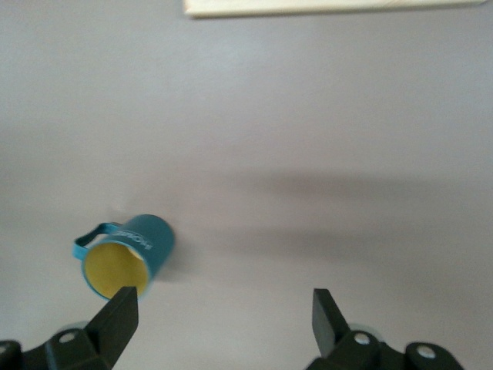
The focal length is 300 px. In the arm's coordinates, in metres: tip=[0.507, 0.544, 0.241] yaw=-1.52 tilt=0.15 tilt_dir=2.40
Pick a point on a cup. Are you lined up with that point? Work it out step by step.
Cup: pixel (127, 258)
Where the gripper would land: (257, 191)
Error right in the picture ≈ -0.158 m
Error up in the picture ≈ -0.071 m
Picture right, in the arm's axes = (cos(yaw), sin(yaw)) = (cos(-1.52), sin(-1.52)) = (0.051, -0.999)
Picture up, in the arm's axes = (-sin(yaw), cos(yaw)) = (0.999, 0.051)
Move = error right × picture right + error up × picture up = -0.158 × (0.051, -0.999) + (-0.071) × (0.999, 0.051) = (-0.079, 0.154) m
New position = tip + move = (0.507, 0.544) + (-0.079, 0.154) = (0.428, 0.698) m
Distance to move = √((-0.079)² + 0.154²) = 0.173 m
Lined up (within 0.02 m)? 0.173 ≥ 0.02, so no
